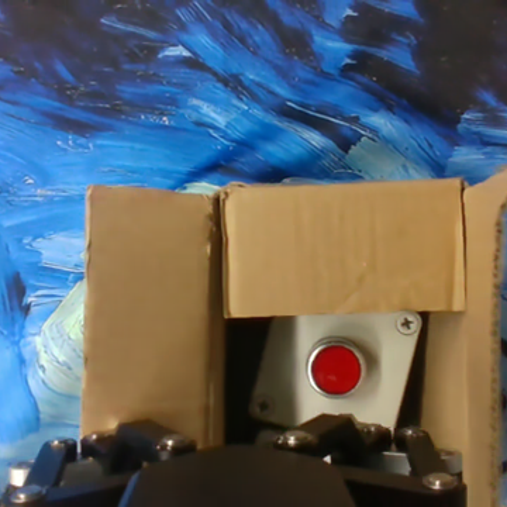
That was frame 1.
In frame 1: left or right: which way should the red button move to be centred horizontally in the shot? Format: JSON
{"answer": "left"}
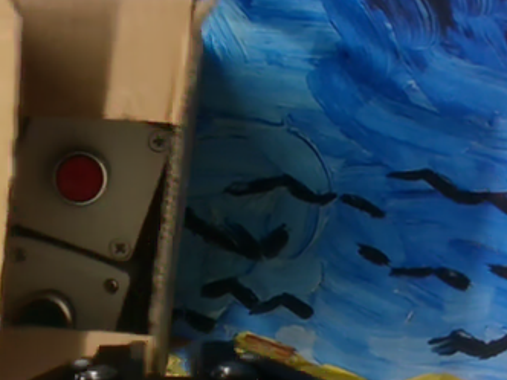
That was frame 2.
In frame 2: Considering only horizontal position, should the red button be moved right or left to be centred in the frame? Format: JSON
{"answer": "right"}
